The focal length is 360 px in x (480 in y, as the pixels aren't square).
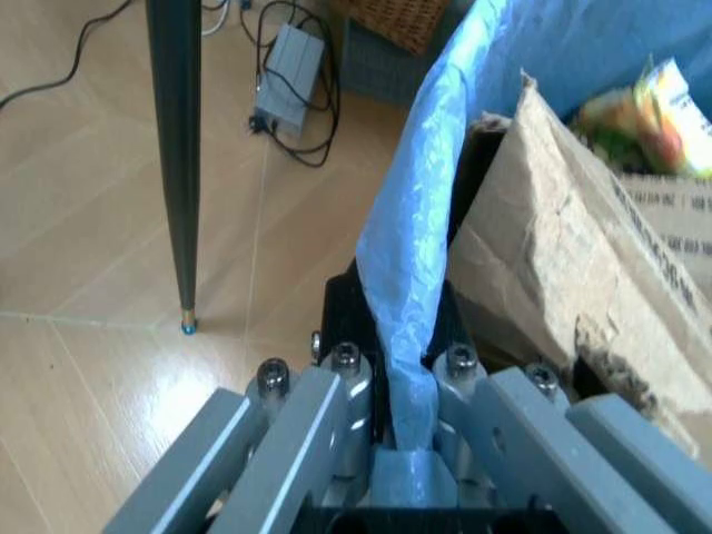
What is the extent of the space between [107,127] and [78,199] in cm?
15.7

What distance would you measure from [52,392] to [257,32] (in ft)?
2.80

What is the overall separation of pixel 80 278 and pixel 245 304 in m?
0.34

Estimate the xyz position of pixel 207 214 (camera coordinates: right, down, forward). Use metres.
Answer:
(-0.359, -0.103, 0.870)

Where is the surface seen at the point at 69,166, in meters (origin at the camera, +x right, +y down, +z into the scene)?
(-0.660, -0.181, 0.821)

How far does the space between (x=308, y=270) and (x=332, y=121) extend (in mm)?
356

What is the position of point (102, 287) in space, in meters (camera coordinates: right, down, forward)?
(-0.544, 0.027, 0.767)

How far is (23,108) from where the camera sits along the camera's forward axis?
0.83 metres

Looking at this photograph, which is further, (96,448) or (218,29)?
(218,29)

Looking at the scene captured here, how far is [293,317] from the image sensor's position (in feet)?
2.80

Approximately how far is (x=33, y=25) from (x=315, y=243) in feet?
2.68

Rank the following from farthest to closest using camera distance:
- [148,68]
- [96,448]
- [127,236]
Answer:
[148,68]
[127,236]
[96,448]

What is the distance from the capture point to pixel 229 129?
0.95 m

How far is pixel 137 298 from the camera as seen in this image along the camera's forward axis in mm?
779

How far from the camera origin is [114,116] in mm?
881

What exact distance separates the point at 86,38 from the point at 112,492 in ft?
2.75

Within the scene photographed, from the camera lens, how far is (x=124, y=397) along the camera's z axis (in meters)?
0.72

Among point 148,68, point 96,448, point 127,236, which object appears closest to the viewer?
point 96,448

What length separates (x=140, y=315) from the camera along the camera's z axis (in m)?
0.77

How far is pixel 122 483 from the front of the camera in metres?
0.68

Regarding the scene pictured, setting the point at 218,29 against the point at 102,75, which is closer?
the point at 102,75

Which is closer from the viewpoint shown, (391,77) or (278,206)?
(278,206)

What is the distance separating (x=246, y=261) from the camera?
0.86 meters
